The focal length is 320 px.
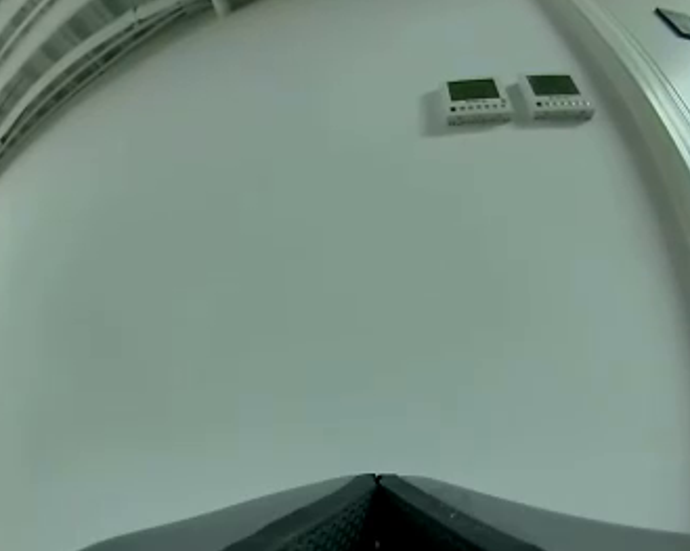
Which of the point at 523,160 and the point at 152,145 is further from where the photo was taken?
the point at 152,145

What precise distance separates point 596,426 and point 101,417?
607 mm

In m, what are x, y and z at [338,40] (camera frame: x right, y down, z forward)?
(-0.019, -0.460, 0.565)

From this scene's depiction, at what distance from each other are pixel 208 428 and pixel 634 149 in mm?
609

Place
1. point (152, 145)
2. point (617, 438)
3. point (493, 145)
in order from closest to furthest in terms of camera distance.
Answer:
point (617, 438), point (493, 145), point (152, 145)

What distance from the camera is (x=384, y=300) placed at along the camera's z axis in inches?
12.28

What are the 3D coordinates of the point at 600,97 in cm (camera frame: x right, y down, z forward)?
(34.6, -26.5, 34.5)

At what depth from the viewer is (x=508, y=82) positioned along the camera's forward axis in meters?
0.394

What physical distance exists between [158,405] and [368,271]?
30.8cm

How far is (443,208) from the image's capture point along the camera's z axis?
33.6 centimetres

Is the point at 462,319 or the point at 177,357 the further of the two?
the point at 177,357

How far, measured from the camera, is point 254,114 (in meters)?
0.526

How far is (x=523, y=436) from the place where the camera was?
8.72 inches

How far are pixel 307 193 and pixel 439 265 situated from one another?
0.635 feet

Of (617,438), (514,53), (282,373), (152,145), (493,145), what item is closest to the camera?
(617,438)

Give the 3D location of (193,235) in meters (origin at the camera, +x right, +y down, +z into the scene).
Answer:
(-0.217, -0.061, 0.444)

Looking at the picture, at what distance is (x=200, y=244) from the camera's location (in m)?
0.432

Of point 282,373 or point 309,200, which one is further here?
point 309,200

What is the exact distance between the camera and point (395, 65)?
473mm

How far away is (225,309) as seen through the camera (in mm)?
371

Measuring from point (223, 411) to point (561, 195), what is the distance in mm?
439

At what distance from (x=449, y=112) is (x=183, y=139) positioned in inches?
19.12

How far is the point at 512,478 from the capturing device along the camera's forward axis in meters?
0.209
